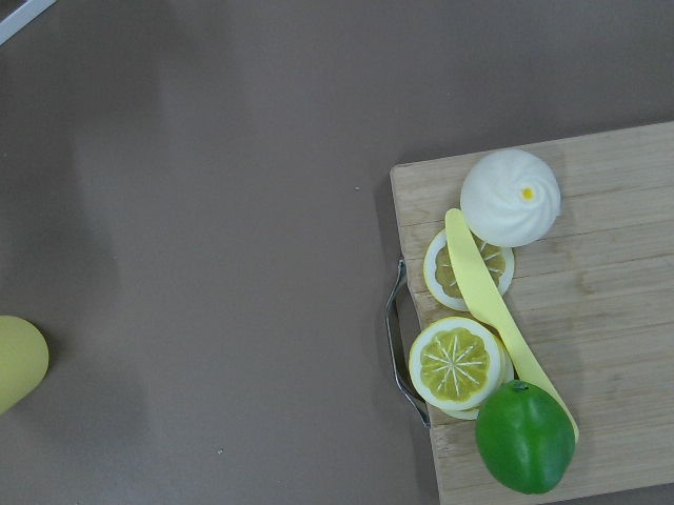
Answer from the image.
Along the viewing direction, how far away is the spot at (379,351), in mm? roughly 338mm
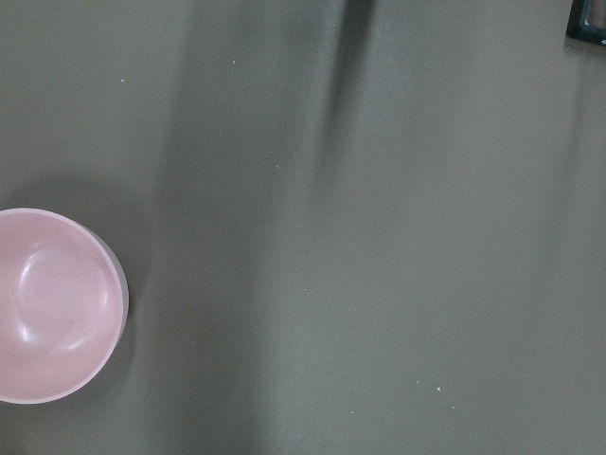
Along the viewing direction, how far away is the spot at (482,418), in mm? roughly 360mm
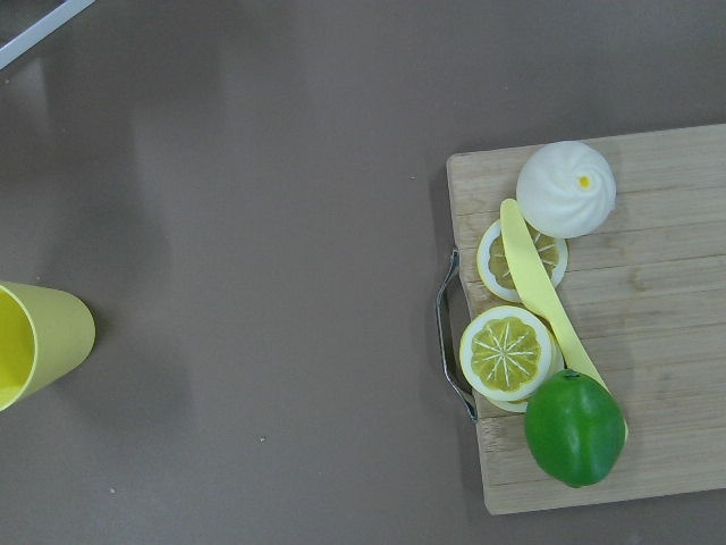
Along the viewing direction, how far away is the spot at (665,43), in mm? roughly 363mm
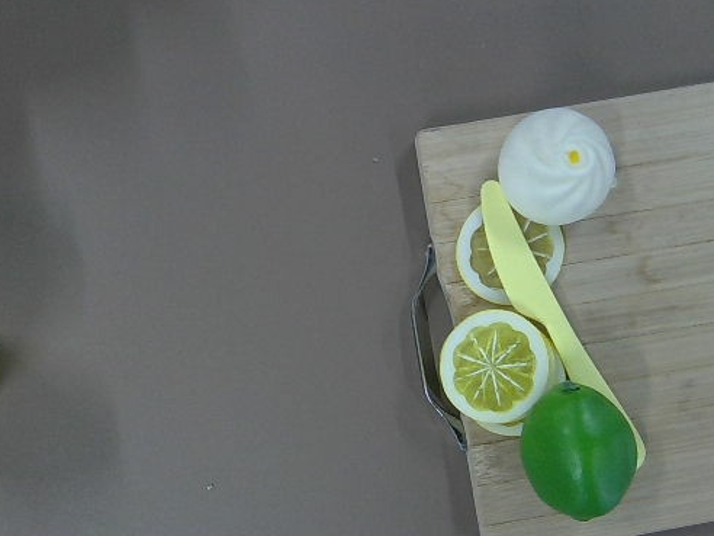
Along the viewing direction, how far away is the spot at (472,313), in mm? roughly 366mm
